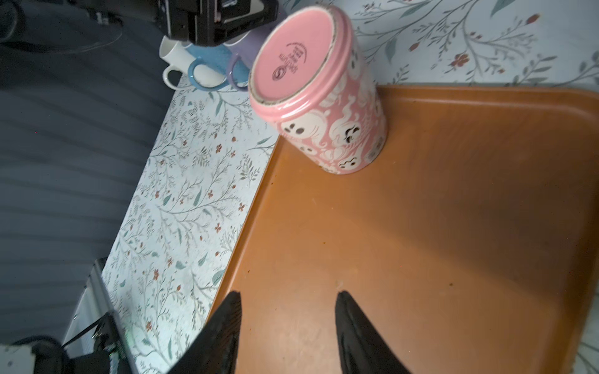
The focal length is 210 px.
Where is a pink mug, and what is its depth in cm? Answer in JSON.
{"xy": [313, 90], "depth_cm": 12.7}
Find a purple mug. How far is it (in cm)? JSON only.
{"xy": [244, 45], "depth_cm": 27.0}
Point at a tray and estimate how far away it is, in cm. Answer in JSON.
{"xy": [456, 234], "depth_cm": 16.1}
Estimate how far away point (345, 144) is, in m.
0.174
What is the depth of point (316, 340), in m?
0.199
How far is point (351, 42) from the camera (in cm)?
13.0
